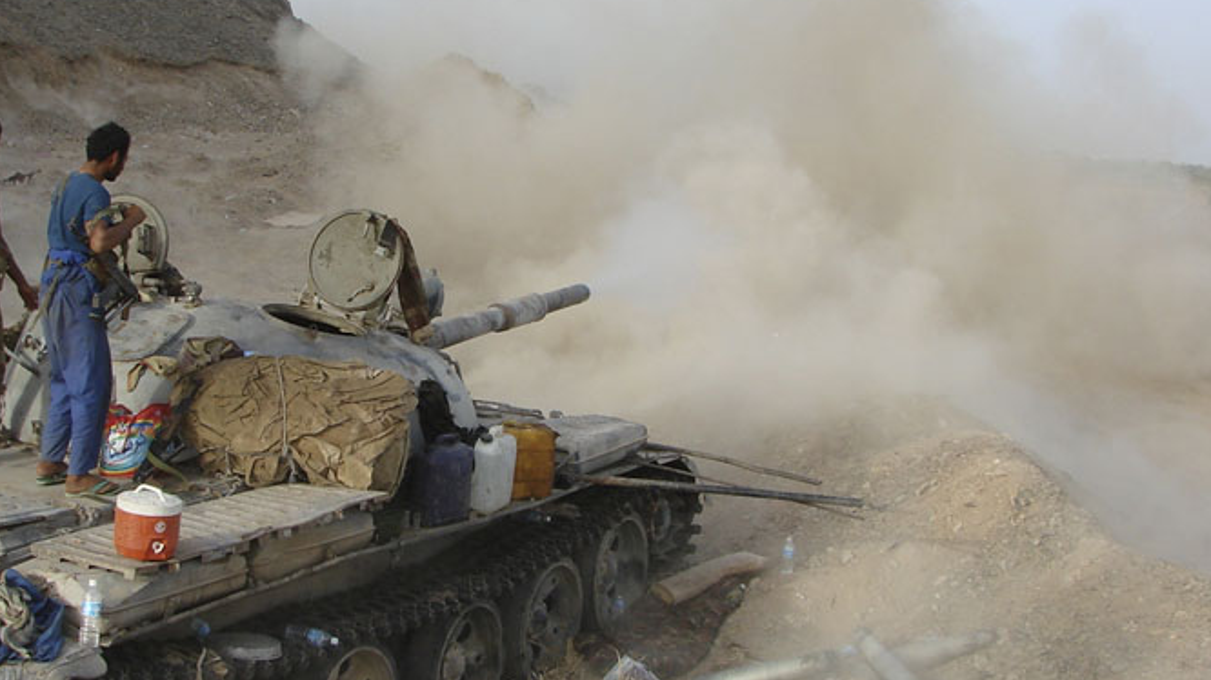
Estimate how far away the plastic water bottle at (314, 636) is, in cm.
618.4
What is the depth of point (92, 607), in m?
5.012
